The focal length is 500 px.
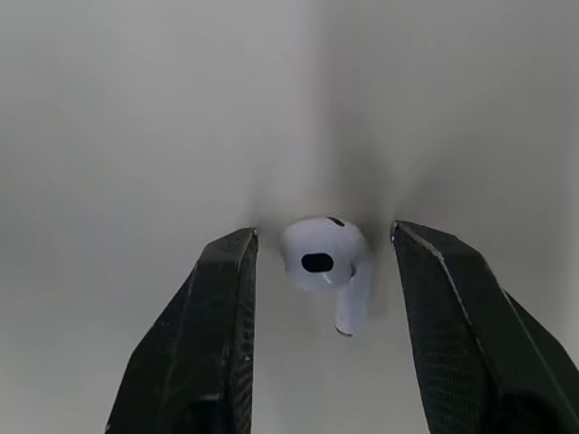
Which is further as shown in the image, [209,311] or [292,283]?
[292,283]

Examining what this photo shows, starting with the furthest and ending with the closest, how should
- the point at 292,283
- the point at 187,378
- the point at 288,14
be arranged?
the point at 292,283 > the point at 288,14 > the point at 187,378

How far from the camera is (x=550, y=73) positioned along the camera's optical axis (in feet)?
0.285

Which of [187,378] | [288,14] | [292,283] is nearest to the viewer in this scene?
[187,378]

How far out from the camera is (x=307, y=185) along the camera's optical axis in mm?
100

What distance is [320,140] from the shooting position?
96mm

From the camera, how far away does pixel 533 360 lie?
62mm

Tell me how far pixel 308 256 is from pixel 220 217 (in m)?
0.020

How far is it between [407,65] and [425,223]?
0.106 ft

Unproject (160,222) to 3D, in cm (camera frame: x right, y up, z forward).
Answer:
(-2.8, -0.1, 10.6)

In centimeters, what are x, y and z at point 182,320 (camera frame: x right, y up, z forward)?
(-1.5, -1.4, 6.9)

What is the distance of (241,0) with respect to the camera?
0.085 m

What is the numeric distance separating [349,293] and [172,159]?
47 mm

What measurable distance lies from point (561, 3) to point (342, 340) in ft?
0.259

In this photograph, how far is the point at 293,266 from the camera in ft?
0.343

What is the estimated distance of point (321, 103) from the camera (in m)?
0.092

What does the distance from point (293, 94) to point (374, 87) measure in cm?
1.5

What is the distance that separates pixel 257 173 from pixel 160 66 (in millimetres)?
28

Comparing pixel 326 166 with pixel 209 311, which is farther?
pixel 326 166

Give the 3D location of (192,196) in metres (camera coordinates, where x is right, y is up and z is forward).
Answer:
(-0.020, 0.004, 0.103)

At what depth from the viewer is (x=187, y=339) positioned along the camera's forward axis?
0.215ft

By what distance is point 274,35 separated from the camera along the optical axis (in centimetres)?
8.7

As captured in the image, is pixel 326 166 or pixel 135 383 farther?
pixel 326 166
